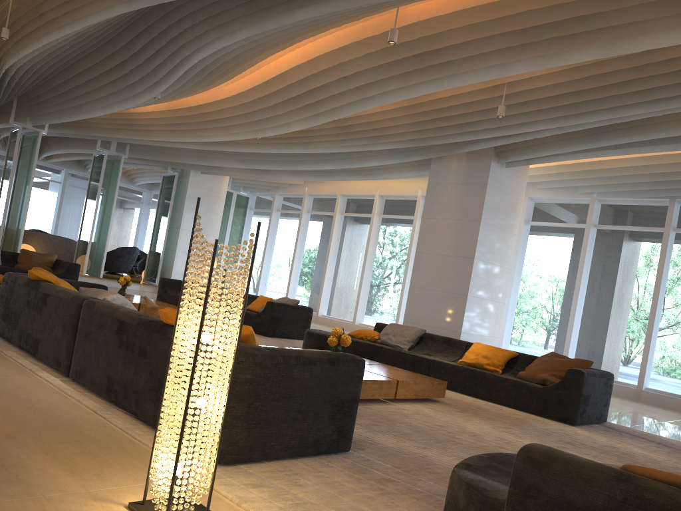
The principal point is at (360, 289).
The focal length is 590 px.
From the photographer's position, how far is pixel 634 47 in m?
5.26

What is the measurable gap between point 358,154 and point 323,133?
1.11 meters

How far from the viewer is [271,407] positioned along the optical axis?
2.96 m

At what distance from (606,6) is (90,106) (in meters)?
9.92

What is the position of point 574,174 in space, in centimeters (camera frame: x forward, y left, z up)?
(1088, -394, 212)

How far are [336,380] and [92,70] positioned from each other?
30.9 ft

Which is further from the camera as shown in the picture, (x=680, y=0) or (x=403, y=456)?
(x=680, y=0)

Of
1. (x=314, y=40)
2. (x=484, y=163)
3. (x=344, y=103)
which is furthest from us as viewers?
(x=484, y=163)

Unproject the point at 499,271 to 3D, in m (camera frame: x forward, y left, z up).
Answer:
(10.37, -2.44, 0.32)

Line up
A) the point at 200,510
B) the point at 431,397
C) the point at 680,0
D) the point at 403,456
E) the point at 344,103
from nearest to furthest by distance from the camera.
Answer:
1. the point at 200,510
2. the point at 403,456
3. the point at 680,0
4. the point at 431,397
5. the point at 344,103

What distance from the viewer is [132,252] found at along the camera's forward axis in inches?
745

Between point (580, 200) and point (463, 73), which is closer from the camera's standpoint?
point (463, 73)

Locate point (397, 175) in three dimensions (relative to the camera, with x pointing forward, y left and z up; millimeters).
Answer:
(12236, -756, 2355)

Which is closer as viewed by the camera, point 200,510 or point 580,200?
point 200,510

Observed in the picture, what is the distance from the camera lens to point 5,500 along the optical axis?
210 centimetres

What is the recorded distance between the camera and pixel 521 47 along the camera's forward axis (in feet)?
19.6

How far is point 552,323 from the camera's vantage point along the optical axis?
37.7 feet

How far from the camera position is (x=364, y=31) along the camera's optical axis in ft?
22.7

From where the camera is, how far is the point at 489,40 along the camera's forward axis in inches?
241

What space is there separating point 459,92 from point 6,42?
22.8 feet

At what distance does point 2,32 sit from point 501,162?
7.49 metres

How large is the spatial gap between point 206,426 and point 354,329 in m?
12.6

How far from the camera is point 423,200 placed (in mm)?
13899
